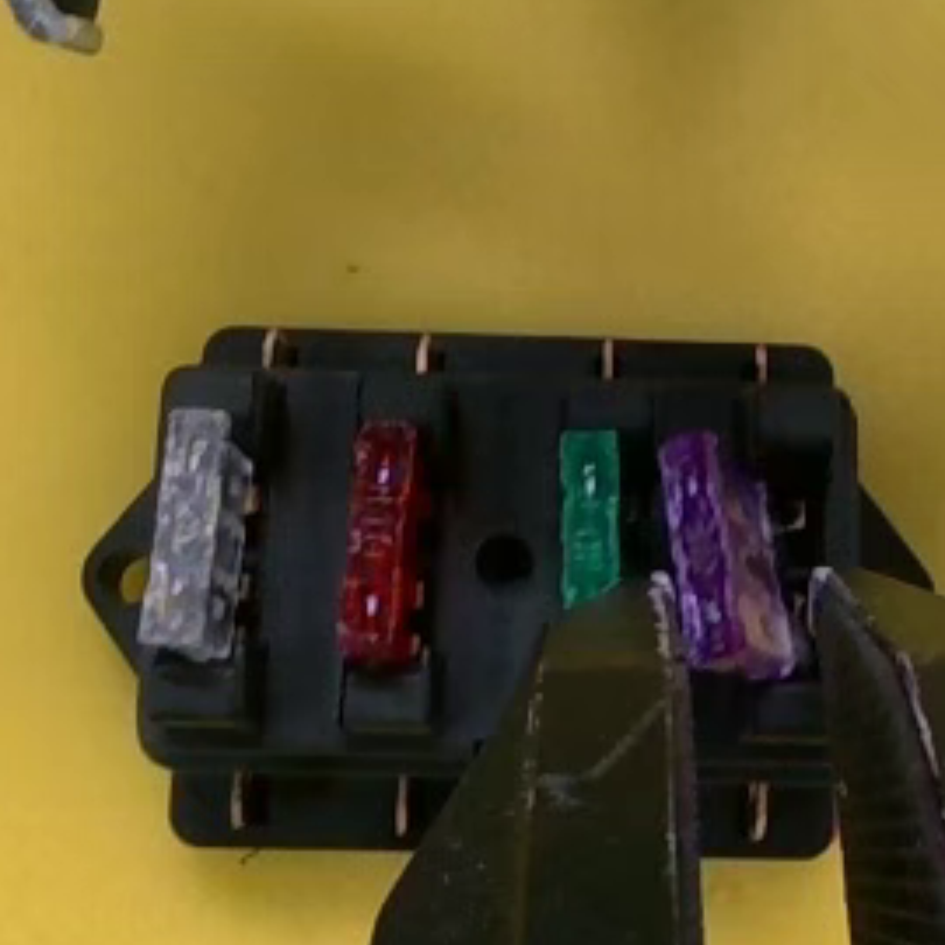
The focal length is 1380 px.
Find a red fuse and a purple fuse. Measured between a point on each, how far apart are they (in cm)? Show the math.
Red fuse: pixel (383, 540), depth ~ 12.1 cm
Purple fuse: pixel (712, 547), depth ~ 11.9 cm
Difference across the image ~ 2.9 cm
Depth difference = 12.1 - 11.9 = 0.2 cm
Distance = sqrt(difference across the image**2 + depth difference**2) = sqrt(2.9**2 + 0.2**2) = 2.9 cm
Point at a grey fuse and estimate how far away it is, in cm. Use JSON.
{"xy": [204, 533], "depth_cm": 11.6}
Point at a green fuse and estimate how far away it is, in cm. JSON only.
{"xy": [589, 512], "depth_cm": 12.4}
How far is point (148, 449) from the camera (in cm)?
13.8
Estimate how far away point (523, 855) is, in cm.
6.5
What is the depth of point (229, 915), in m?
0.132
